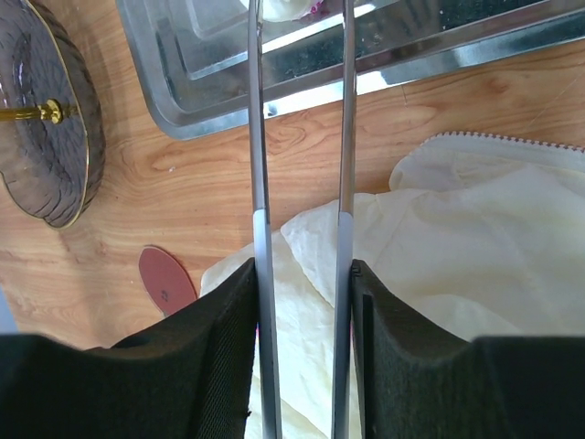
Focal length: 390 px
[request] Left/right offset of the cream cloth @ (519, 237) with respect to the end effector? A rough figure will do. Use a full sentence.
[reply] The side offset from the fingertips to the cream cloth @ (519, 237) works out to 0.09 metres to the right.
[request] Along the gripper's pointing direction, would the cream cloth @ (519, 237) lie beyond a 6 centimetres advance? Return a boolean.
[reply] false
